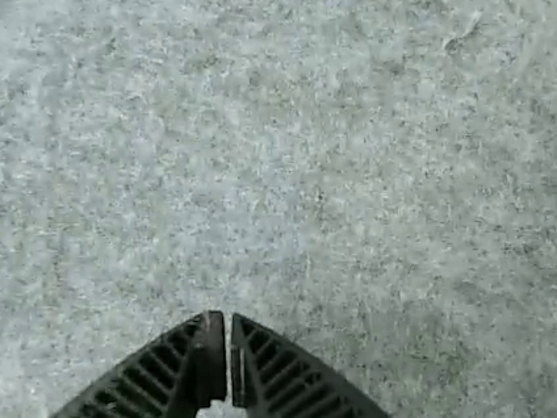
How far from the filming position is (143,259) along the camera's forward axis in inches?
6.48

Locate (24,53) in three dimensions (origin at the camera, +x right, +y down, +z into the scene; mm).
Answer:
(-81, -49, 188)

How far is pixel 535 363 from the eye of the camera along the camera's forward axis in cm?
15.2

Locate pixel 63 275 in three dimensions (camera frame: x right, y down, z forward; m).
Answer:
(-0.060, 0.019, 0.164)

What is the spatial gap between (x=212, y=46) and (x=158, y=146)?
3.7 centimetres

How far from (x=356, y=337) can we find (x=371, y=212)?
3.5 cm

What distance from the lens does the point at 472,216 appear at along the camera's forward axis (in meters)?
0.17

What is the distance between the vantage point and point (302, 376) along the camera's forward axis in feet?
0.33

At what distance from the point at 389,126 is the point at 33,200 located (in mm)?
106

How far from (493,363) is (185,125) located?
0.11m

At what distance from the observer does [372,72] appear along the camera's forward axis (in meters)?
0.18

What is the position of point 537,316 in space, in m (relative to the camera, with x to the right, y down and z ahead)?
(0.066, 0.027, 0.156)

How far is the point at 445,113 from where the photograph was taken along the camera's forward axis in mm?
175

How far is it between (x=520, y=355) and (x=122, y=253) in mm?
108

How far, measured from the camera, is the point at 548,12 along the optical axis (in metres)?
0.18

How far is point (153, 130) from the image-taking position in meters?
0.18

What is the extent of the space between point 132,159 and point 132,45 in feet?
0.13

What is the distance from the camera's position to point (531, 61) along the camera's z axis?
180 mm
